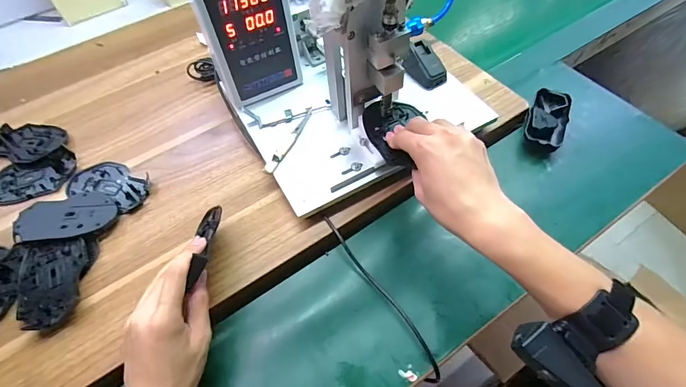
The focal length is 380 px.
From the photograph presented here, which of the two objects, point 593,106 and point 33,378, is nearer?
point 33,378

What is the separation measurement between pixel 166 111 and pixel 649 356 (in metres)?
0.647

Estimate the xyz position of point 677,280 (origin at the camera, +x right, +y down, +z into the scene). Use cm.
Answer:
(113.9, 29.6, 128.8)

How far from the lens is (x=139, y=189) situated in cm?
50.9

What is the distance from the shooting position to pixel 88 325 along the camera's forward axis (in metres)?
0.412

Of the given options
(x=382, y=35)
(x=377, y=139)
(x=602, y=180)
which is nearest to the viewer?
(x=382, y=35)

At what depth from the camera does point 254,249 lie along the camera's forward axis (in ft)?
1.485

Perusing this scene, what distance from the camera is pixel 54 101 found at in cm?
63.3

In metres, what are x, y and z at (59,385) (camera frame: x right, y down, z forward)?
(-0.274, 0.185, 0.375)

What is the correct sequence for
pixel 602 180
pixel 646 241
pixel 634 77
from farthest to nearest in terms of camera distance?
pixel 646 241 > pixel 634 77 > pixel 602 180

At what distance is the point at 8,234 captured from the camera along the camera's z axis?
46.9 centimetres

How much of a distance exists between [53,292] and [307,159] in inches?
12.43

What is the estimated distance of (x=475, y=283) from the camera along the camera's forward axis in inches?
17.51

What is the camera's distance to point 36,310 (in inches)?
16.24

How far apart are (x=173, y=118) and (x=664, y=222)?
1.542 m

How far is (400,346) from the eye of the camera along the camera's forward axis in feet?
1.350

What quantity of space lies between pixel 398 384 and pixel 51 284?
392mm

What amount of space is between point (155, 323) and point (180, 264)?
0.170ft

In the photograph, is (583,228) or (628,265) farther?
(628,265)

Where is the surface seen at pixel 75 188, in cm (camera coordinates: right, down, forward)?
(-35.9, -0.7, 52.0)

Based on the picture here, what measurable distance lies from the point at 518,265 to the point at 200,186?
39.4 centimetres

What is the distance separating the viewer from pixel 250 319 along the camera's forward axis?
1.436 feet

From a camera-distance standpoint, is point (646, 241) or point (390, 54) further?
point (646, 241)
